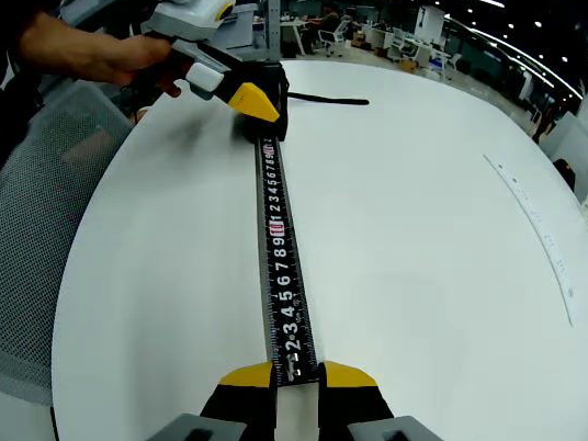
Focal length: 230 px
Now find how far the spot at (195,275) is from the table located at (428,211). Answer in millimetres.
210 millimetres.
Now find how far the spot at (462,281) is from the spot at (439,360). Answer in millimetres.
71 millimetres.
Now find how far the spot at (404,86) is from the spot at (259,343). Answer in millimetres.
583 millimetres.
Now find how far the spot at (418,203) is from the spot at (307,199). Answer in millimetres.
108 millimetres.
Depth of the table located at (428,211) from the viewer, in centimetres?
19.7 centimetres.
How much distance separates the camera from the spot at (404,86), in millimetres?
442 millimetres.
